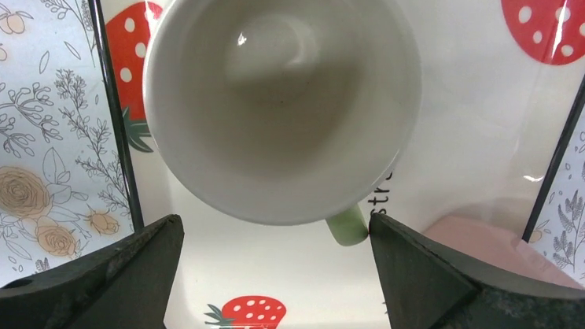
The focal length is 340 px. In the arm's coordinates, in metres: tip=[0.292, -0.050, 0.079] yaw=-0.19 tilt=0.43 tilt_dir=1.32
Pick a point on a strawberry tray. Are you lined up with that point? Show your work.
Strawberry tray: at (508, 38)
Where the gripper would land: (273, 159)
Gap right in the image: about 0.132 m
Gap up in the image: about 0.070 m
Image right, in the arm's axes = (cos(yaw), sin(yaw)) = (cos(-0.19), sin(-0.19)) = (0.982, -0.189)
Image up, in the arm's axes = (-sin(yaw), cos(yaw)) = (0.189, 0.982)
Move = gap right * image right + gap up * image up = 0.132 * (0.982, -0.189) + 0.070 * (0.189, 0.982) = (0.143, 0.044) m
Target = tip + move = (0.292, -0.050) + (0.143, 0.044) = (0.435, -0.006) m
Length of the move = sqrt(0.143^2 + 0.044^2) = 0.150 m
Lined up (within 0.02 m)? 0.150 >= 0.02, so no
